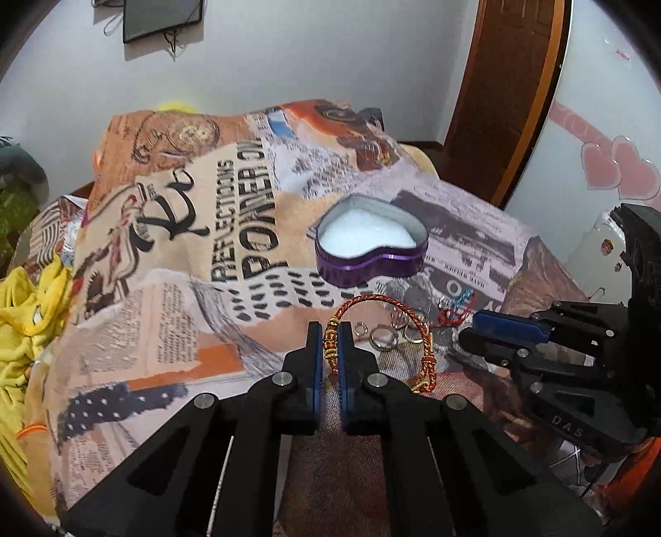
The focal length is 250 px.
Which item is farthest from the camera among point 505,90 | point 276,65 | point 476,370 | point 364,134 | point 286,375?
point 505,90

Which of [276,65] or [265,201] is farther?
[276,65]

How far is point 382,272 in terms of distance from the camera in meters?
0.219

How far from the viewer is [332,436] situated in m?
0.114

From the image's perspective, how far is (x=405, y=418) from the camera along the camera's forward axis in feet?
0.199

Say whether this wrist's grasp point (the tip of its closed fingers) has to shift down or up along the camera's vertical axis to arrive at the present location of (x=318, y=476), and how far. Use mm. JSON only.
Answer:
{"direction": "down", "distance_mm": 71}

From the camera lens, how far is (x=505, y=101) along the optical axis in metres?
1.219

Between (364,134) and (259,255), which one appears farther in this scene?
(364,134)

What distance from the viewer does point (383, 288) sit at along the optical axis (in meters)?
0.213

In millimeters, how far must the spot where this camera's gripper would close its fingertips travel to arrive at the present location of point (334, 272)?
82

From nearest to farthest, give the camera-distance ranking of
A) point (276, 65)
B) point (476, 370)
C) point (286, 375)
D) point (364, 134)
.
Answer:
point (286, 375) < point (476, 370) < point (364, 134) < point (276, 65)

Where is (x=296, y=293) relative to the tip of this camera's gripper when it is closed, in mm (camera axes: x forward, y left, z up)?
(69, 28, 14)

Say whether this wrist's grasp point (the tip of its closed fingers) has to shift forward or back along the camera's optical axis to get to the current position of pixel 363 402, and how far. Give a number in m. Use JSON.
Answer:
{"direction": "back", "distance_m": 0.059}

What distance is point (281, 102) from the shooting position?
1.212 metres

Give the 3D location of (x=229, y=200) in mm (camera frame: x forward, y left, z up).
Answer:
(279, 122, 79)

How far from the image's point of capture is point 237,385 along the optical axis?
121 mm

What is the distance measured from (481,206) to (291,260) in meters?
0.284

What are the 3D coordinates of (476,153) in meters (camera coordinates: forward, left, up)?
(1.654, -1.162, 0.906)

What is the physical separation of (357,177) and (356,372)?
326 mm

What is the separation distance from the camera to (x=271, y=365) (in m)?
0.136

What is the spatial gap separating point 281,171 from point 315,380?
298 mm

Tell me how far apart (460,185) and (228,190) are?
5.928ft

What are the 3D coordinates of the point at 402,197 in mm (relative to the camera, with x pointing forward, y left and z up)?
(311, -91, 89)

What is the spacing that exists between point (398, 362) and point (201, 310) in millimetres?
143

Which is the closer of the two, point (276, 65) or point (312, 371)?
point (312, 371)

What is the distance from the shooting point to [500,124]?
4.411 ft

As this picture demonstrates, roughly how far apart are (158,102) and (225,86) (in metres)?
0.366
